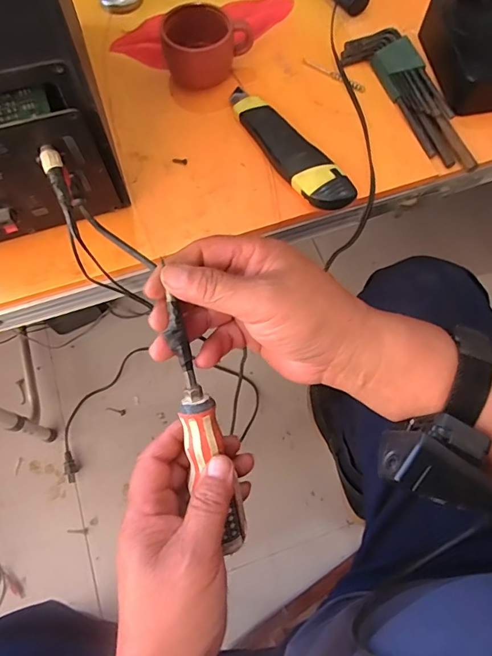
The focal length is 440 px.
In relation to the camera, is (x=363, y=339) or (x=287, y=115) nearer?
(x=363, y=339)

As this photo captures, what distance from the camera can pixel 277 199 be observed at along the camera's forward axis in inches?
14.85

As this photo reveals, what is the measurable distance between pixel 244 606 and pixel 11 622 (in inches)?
17.61

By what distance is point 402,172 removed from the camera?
1.270 feet

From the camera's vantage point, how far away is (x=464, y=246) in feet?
3.059

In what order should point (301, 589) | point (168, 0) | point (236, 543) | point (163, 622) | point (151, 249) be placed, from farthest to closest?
point (301, 589), point (168, 0), point (151, 249), point (236, 543), point (163, 622)

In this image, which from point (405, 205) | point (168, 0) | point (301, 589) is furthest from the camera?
point (301, 589)

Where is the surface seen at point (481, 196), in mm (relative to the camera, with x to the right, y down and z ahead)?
(500, -280, 932)

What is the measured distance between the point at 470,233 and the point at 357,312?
815 mm

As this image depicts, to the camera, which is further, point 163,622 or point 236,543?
point 236,543

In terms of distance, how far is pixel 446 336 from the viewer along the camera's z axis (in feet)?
0.843

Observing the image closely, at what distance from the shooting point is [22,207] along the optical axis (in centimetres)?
32.2

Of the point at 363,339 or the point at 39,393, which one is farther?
the point at 39,393

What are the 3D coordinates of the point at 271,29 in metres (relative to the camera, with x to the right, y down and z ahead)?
(0.027, -0.311, 0.457)

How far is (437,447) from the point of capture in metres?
0.243

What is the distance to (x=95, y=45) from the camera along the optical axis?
0.443 metres

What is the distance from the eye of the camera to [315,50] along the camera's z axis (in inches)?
17.54

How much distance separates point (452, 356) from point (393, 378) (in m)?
0.036

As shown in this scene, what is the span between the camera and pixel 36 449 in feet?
2.645

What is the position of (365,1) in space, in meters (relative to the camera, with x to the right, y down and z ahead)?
(0.124, -0.338, 0.455)

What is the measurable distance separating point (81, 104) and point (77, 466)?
68.8cm

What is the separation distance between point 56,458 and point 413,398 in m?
0.731

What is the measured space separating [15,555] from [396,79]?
2.932 feet
